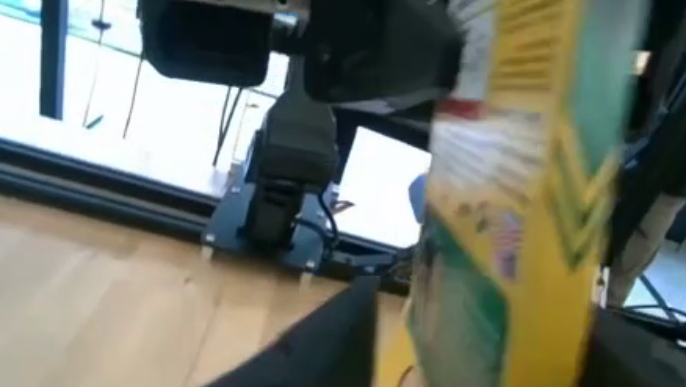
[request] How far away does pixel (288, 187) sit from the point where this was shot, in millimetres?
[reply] 535mm from the camera.
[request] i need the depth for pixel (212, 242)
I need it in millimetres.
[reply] 542mm from the camera.
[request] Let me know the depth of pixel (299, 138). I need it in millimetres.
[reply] 505mm or so.
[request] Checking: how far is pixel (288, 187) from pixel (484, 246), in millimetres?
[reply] 463mm or so.
